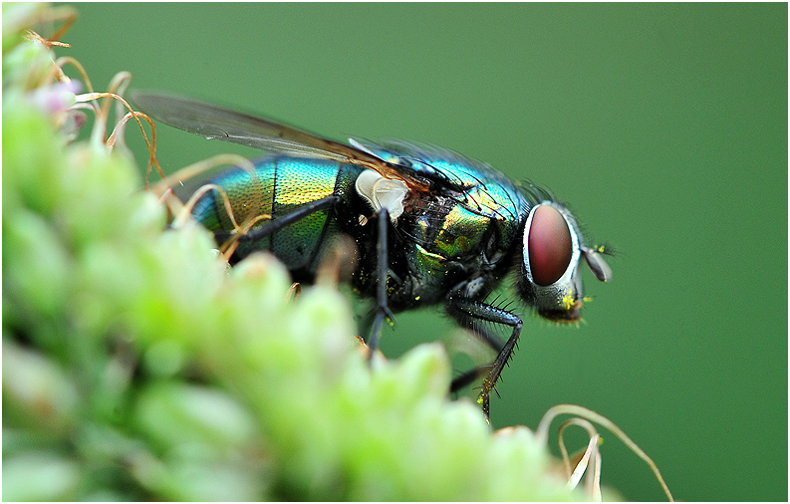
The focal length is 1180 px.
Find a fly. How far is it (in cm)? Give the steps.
Pixel: (395, 223)
Opposite edges: (131, 96), (582, 291)
Size in the image = sqrt((582 - 131)**2 + (291 - 96)**2) = 491 px
Physical size ~ 1.1 cm
Distance from the camera = focal length * physical size / size in the image = 1180 * 1.1 / 491 = 2.6 cm
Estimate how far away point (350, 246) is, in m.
0.026
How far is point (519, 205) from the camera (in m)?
0.027
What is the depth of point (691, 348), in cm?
3.4
